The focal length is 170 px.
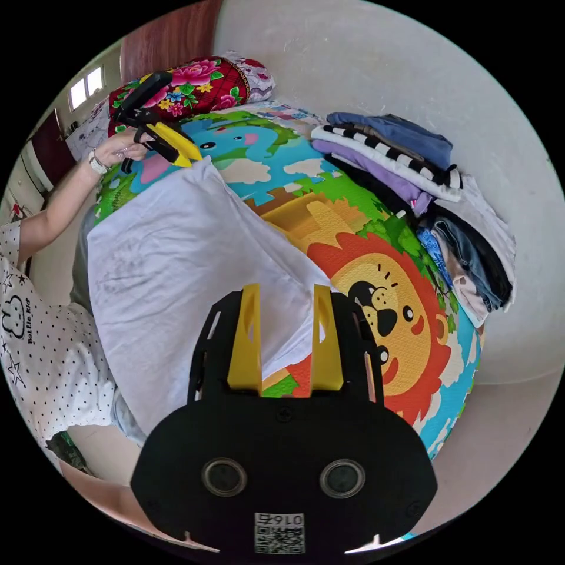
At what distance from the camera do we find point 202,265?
0.746 ft

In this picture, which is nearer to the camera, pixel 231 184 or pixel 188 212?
pixel 188 212

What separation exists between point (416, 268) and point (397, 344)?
198 millimetres

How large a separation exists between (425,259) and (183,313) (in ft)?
1.769

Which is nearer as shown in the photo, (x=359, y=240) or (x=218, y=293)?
(x=218, y=293)

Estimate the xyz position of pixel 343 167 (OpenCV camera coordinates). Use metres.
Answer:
(0.171, -0.341, 0.389)

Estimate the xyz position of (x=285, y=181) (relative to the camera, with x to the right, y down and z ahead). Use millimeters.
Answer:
(3, -241, 341)

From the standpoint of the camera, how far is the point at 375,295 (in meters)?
0.267

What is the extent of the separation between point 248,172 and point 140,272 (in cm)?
31.8

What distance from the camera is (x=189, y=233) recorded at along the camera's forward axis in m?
0.240

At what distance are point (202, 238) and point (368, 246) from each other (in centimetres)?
30.9

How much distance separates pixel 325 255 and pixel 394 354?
21.2 cm

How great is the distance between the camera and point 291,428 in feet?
0.132

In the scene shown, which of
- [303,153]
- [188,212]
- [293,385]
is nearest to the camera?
[293,385]

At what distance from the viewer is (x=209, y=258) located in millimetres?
232

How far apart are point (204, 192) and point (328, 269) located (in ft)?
0.906

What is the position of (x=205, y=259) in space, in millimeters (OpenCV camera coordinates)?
(-118, -40, 231)

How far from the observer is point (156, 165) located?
31.7 centimetres

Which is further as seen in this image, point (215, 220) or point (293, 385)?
point (215, 220)

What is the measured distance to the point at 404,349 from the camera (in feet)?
0.780

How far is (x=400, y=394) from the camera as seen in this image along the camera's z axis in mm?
208

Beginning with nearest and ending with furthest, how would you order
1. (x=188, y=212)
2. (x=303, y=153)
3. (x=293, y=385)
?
(x=293, y=385), (x=188, y=212), (x=303, y=153)

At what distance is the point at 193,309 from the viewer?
0.207 metres
